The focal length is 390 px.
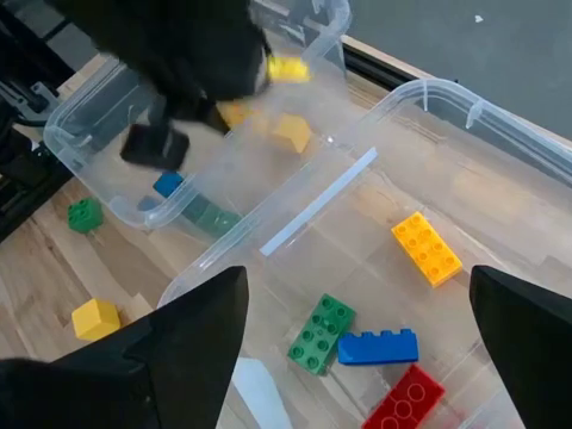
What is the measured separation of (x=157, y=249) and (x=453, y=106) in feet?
1.151

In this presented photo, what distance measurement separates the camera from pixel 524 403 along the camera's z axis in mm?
77

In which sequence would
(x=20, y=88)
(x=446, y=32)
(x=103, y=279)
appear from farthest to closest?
(x=446, y=32) > (x=20, y=88) > (x=103, y=279)

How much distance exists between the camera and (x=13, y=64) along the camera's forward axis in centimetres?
80.9

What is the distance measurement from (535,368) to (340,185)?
0.721 ft

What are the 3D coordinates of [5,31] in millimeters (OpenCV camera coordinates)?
(-526, -345, 783)

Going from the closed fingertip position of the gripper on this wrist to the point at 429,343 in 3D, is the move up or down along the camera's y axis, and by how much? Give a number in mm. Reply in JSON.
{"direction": "down", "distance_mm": 94}

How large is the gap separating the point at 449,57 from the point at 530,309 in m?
1.681

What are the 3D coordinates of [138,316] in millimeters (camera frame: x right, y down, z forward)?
(-157, 109, 432)

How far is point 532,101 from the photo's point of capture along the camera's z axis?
4.268 feet

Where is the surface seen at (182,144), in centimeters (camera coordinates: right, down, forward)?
(-8.4, -5.7, 32.8)

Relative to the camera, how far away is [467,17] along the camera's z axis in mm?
1554

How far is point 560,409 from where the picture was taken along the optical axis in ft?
0.219

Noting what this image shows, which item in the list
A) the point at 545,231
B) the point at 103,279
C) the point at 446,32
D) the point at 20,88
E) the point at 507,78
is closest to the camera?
the point at 545,231

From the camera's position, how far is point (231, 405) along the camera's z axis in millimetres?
359

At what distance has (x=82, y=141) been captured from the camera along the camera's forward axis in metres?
0.377

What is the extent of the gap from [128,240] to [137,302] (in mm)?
82

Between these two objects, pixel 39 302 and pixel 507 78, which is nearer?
pixel 39 302

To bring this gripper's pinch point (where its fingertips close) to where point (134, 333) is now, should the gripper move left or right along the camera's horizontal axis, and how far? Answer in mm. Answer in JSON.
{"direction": "left", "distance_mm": 48}

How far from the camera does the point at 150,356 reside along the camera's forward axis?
0.062 m

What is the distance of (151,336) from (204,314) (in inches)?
0.51

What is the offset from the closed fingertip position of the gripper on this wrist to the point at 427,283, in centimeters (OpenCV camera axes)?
(10.8, 4.5, 23.9)

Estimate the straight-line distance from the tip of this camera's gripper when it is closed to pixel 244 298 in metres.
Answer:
0.033

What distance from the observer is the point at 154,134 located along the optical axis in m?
0.324

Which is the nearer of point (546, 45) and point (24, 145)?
point (24, 145)

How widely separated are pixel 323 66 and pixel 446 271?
204 millimetres
